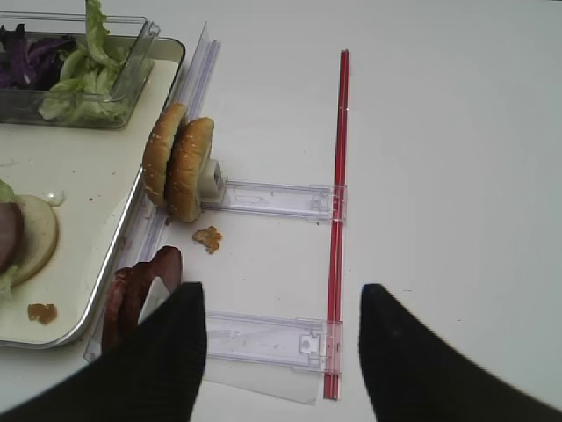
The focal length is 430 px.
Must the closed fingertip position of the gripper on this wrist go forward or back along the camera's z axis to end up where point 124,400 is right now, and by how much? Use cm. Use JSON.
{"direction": "back", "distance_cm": 5.2}

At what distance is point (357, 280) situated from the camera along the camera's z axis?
1.167 feet

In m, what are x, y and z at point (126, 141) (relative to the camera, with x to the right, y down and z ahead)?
(-0.163, -0.058, 0.445)

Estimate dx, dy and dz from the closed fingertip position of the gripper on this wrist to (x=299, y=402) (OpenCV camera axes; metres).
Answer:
(0.012, 0.111, 0.184)

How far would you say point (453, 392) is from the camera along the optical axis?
0.225 feet

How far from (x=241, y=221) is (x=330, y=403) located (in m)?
0.166

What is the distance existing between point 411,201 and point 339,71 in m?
0.195

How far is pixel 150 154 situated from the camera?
32.6 centimetres

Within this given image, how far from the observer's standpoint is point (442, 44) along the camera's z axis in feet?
1.750

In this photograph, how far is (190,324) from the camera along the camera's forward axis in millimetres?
103

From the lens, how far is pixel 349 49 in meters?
0.531

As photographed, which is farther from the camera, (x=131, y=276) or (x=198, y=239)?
(x=198, y=239)

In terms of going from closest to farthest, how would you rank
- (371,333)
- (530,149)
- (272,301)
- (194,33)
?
(371,333) → (272,301) → (530,149) → (194,33)

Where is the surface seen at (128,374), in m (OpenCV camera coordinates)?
(-0.027, 0.031, 0.075)

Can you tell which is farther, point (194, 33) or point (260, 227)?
point (194, 33)

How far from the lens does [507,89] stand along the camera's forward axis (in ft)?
1.590

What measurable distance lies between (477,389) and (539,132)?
1.486 ft

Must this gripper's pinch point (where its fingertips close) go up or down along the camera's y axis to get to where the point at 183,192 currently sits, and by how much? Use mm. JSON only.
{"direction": "up", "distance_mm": 37}

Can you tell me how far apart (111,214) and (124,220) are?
3.2 cm

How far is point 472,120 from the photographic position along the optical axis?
0.458 metres

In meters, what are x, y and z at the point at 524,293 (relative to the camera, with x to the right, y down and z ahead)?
(0.194, 0.077, 0.347)

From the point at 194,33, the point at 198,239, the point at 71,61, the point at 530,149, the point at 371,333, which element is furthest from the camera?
the point at 194,33

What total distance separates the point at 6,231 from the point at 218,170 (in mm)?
173

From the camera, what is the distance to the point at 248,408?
0.991 ft

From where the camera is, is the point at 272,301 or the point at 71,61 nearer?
the point at 272,301

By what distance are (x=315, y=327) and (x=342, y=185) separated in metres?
0.140

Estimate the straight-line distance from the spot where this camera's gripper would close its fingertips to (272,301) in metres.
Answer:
0.232
